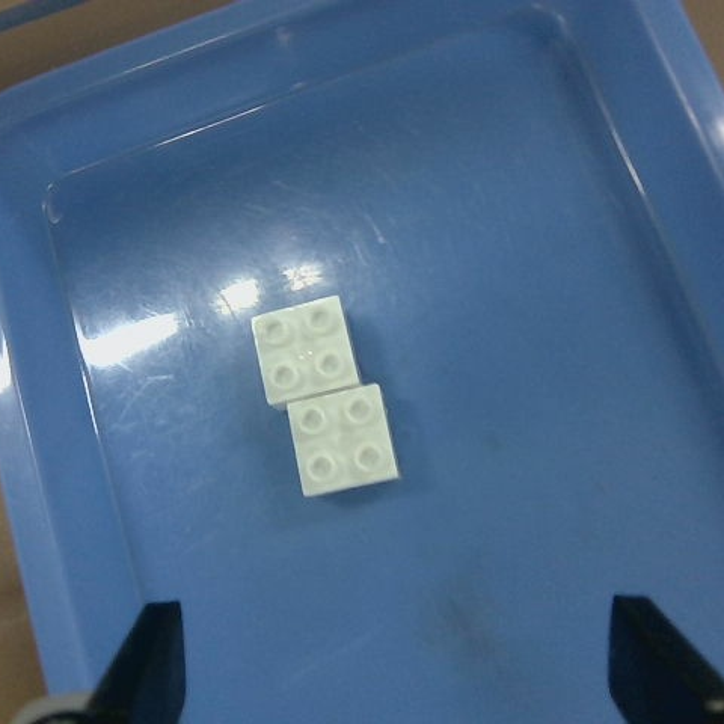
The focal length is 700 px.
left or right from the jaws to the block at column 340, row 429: left
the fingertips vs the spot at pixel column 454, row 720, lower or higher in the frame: higher
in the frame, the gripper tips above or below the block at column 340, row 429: below
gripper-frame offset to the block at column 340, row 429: 1.3 cm left, 3.1 cm up and 6.9 cm forward
